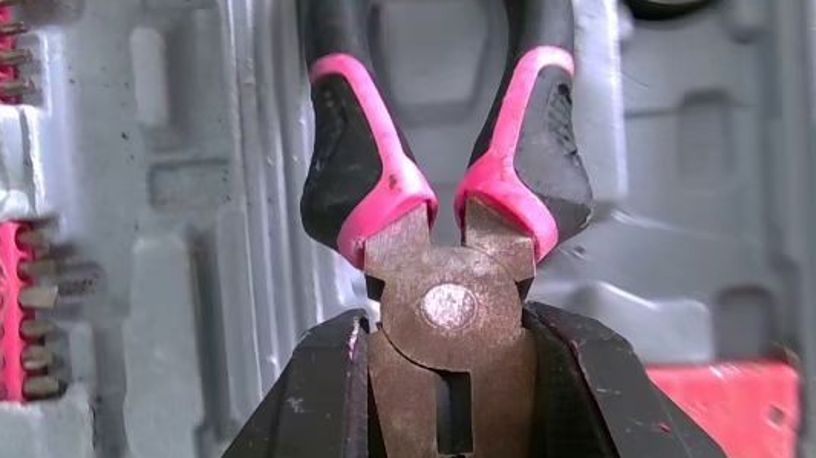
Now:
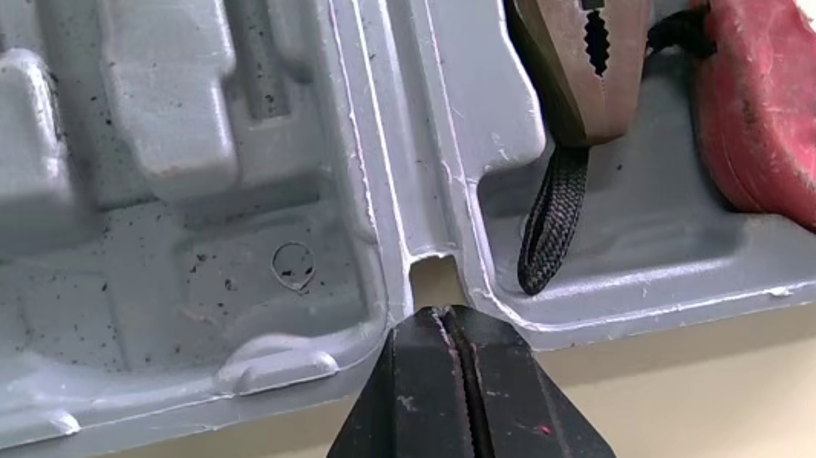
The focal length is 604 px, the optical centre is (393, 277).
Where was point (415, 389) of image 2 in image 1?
on the gripper
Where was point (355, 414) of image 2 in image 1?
on the gripper
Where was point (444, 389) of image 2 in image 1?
on the gripper
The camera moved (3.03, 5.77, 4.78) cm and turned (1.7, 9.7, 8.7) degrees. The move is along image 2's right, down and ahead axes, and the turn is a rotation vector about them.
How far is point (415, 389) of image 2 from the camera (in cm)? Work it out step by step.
In image 1: it moves with the camera, so can't triangulate
Depth ≈ 6.9 cm
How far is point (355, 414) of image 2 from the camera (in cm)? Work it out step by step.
In image 1: it moves with the camera, so can't triangulate
Depth ≈ 6.8 cm
